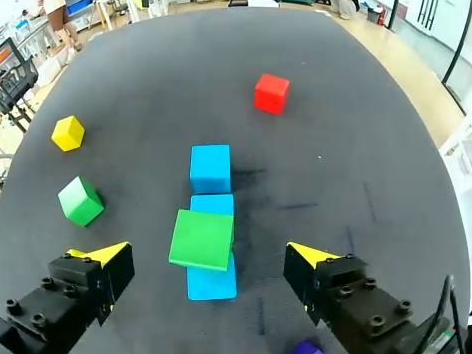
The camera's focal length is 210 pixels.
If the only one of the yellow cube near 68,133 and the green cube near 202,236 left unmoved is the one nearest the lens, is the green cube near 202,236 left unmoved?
yes

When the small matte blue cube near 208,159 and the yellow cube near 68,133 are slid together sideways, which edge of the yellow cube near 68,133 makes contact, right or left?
right

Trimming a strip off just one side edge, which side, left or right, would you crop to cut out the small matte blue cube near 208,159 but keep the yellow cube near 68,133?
right

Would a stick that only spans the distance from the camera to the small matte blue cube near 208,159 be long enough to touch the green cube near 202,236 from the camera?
yes

